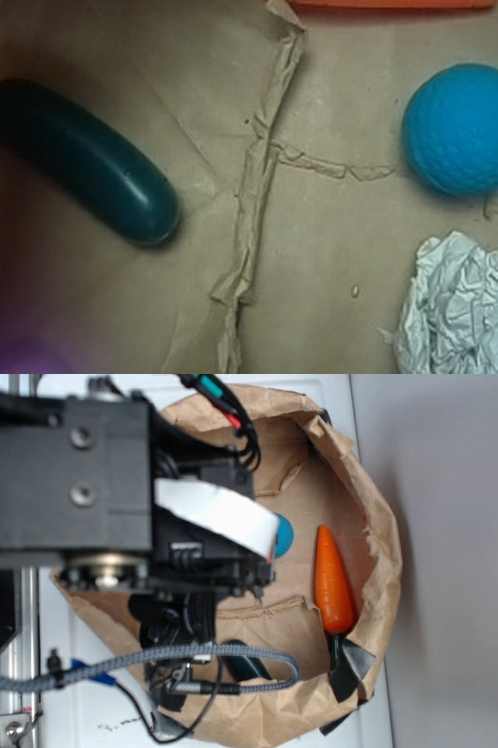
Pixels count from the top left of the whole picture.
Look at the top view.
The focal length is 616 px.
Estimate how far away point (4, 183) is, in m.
0.200
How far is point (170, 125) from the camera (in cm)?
20.4
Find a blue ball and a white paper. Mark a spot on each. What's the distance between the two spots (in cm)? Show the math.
Blue ball: at (469, 130), depth ≈ 17.4 cm
White paper: at (476, 330), depth ≈ 16.8 cm
Offset in the image plane ≈ 5.5 cm
Depth offset = 17.4 - 16.8 = 0.6 cm
Straight-line distance = √(offset in the image plane² + depth offset²) = √(5.5² + 0.6²) = 5.5 cm
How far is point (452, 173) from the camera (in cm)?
17.9
